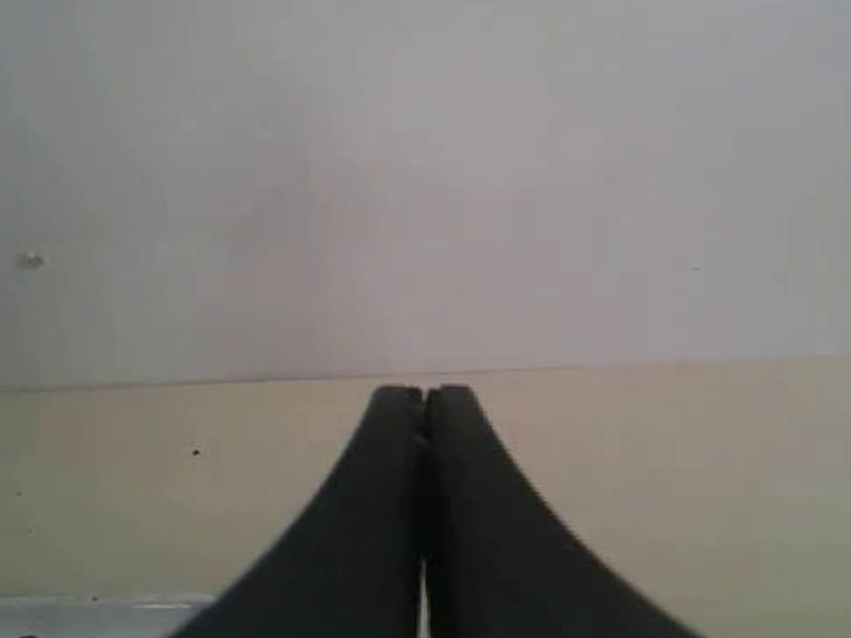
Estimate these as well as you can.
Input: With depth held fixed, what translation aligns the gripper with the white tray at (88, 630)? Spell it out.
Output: left: one hundred seventy-four millimetres, then down: two hundred ninety-seven millimetres
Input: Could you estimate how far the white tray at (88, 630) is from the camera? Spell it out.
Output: four hundred sixty-four millimetres
